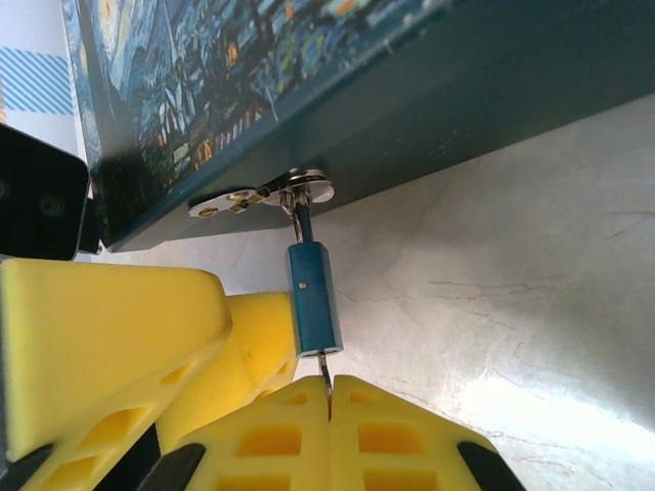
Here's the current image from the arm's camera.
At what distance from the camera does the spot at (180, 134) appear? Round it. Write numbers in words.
Eight centimetres.
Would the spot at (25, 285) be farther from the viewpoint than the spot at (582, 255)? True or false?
False.
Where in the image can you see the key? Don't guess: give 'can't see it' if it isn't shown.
(323, 366)
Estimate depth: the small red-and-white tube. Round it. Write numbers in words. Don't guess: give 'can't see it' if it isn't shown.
can't see it
